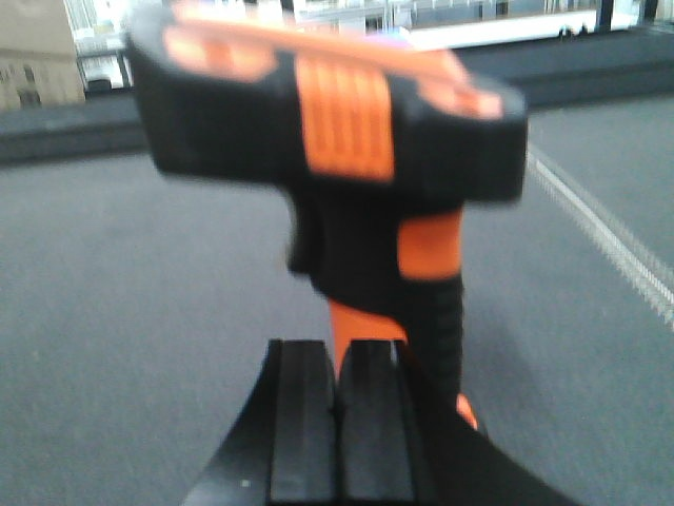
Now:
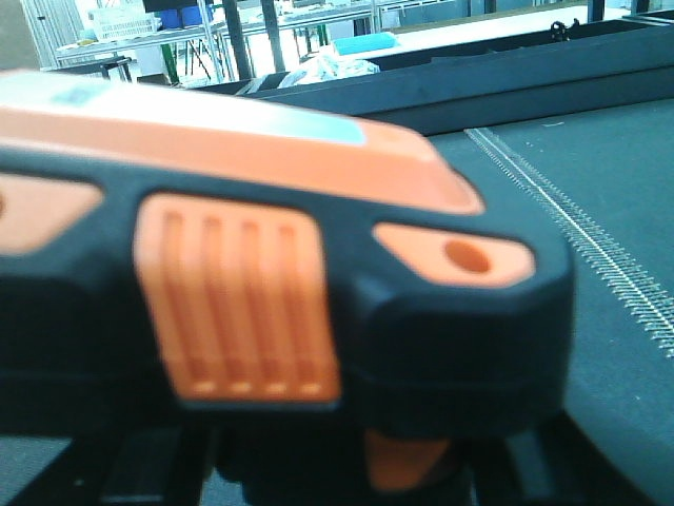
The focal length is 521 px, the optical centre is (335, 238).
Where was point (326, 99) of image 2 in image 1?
hidden
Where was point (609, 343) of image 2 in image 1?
[584, 274]
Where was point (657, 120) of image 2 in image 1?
[648, 112]
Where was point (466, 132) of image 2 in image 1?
hidden
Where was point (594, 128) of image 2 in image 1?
[590, 116]
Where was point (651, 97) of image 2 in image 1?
[645, 93]
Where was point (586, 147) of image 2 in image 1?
[581, 131]
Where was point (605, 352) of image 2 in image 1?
[580, 280]
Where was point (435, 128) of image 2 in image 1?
hidden
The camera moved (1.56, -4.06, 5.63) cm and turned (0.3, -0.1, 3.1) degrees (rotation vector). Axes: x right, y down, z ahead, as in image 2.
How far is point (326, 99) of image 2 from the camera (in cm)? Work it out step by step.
In image 1: hidden, so can't triangulate
Depth by eye ≈ 66.9 cm
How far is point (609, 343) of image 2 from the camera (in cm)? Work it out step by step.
In image 1: (584, 274)
Lens distortion: small
Corrected for the turn = (584, 274) rotated by (-0.3, 0.1, -3.1) degrees = (587, 263)
Disparity in y = 263 − 343 = -80 px
Pixels from centre = 263 − 238 = 25 px
Depth = (focal length × move down − pixels from centre × move ahead) ÷ disparity = (521 × (-4.06) − 25 × 5.63) ÷ (-80) = (-2115.26 − 140.75) ÷ (-80) = -2256.01 ÷ (-80) = 28.2 cm
